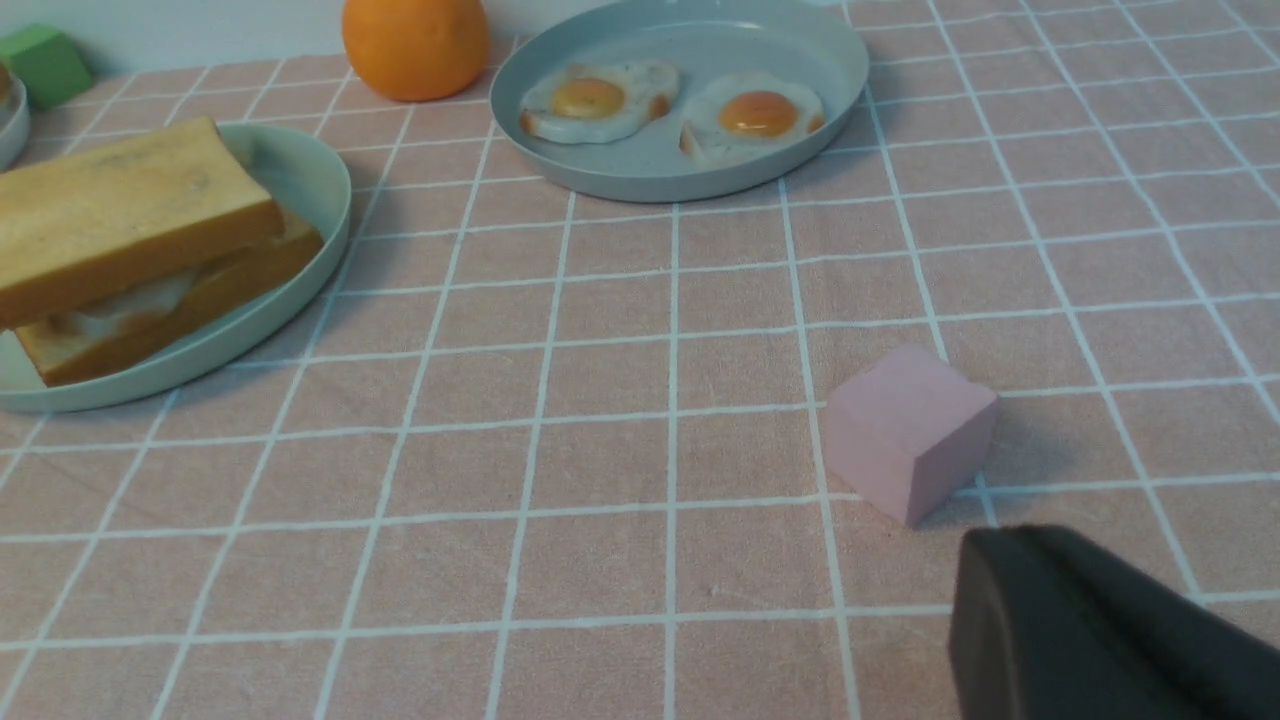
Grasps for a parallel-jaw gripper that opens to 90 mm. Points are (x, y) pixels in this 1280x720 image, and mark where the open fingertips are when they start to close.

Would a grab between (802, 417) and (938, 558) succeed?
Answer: Yes

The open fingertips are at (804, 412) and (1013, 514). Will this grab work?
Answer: Yes

